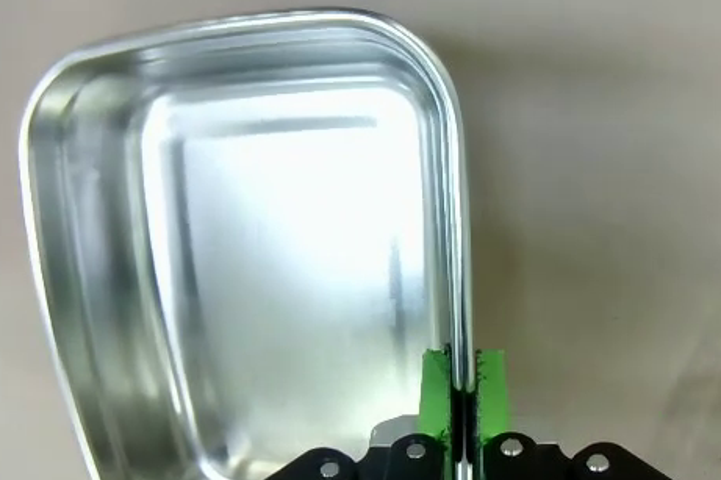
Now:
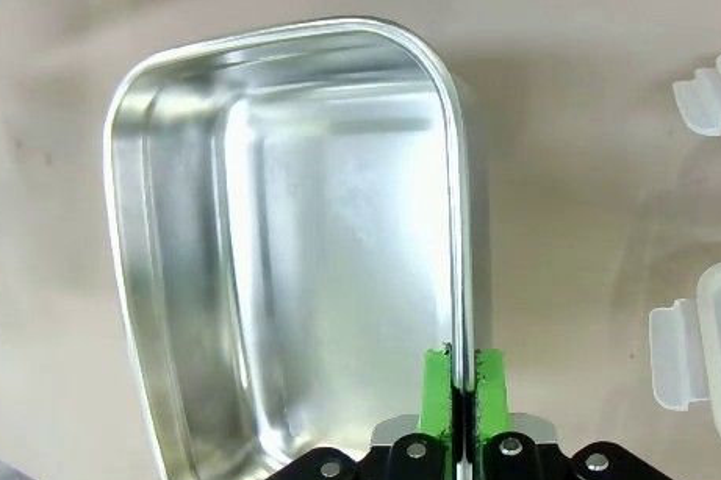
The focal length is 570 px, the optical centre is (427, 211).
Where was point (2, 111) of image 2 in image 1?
out of view
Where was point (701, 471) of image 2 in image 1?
out of view
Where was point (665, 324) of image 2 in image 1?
out of view
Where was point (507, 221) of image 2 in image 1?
[512, 276]
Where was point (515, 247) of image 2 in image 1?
[520, 324]
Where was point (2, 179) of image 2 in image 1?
out of view
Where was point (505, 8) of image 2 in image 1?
out of view
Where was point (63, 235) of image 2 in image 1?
out of view
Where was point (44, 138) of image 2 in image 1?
out of view
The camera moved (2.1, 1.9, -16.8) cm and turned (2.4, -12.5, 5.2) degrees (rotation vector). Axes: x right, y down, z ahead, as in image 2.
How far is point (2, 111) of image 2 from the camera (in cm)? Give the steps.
Same point in image 1: out of view, so can't triangulate
Depth ≈ 46.8 cm
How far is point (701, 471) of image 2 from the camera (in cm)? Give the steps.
Same point in image 1: out of view, so can't triangulate
Depth ≈ 32.5 cm
